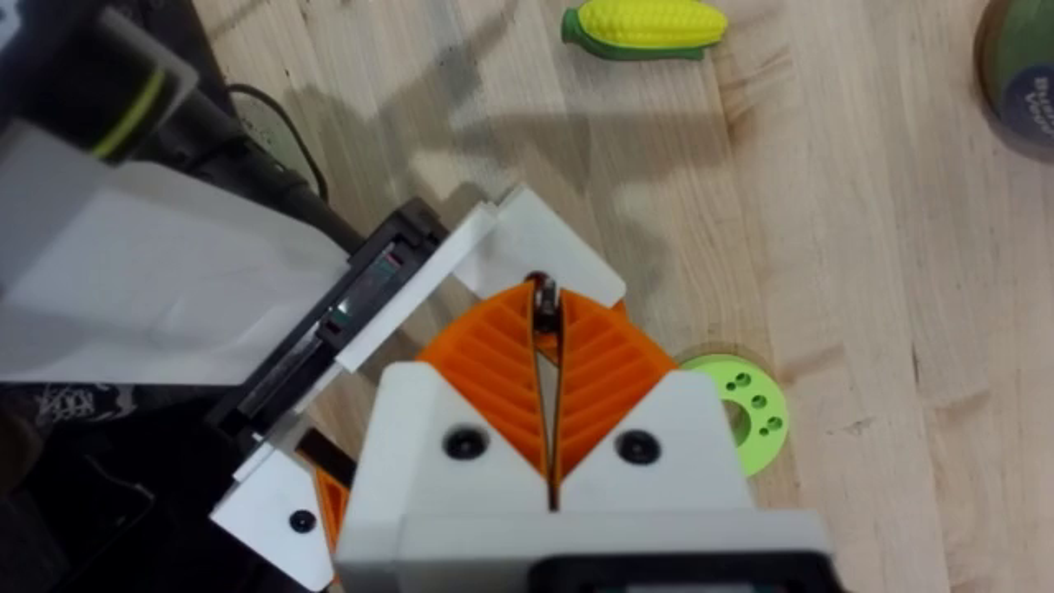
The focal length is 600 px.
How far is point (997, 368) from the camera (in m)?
0.399
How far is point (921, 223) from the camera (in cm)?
37.9
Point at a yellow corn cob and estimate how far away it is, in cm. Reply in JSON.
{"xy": [641, 25], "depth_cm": 32.4}
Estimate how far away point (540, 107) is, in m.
0.365
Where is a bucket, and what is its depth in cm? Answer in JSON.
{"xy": [1026, 66], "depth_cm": 32.1}
